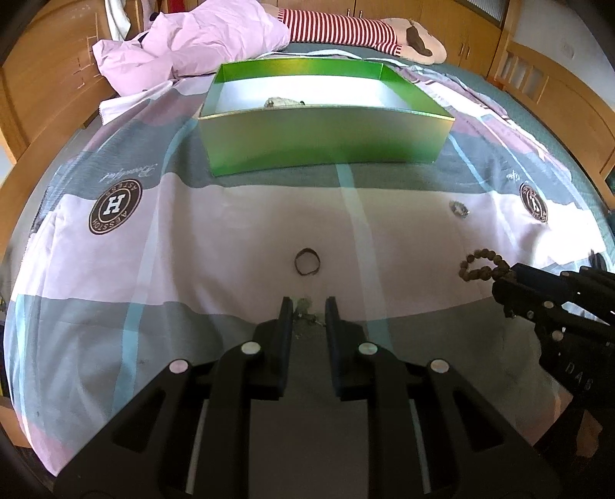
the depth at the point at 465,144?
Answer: 315 millimeters
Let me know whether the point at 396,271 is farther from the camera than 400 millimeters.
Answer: Nope
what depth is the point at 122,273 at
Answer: 162 millimeters
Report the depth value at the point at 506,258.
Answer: 195 millimeters
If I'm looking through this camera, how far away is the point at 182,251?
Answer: 171 millimeters
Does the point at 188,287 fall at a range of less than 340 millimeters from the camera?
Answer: Yep
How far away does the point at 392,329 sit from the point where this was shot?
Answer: 157 millimeters
